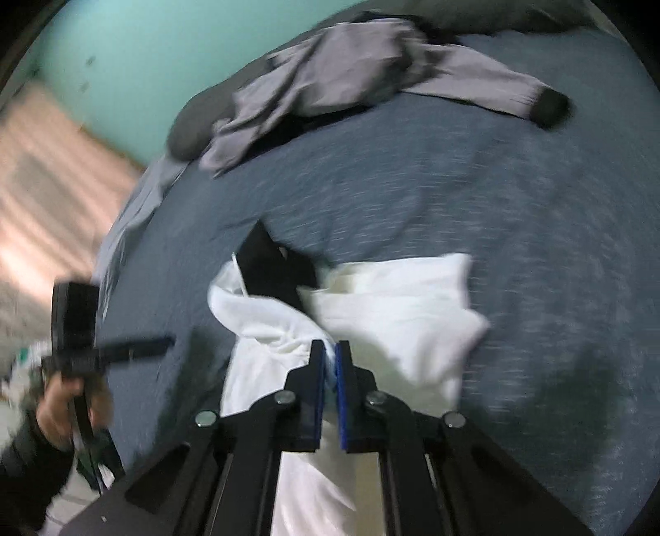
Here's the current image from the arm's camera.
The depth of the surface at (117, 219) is 45.7 inches.
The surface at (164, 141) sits 49.2 inches from the camera.
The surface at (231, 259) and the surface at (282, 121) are 12.4 inches apart.
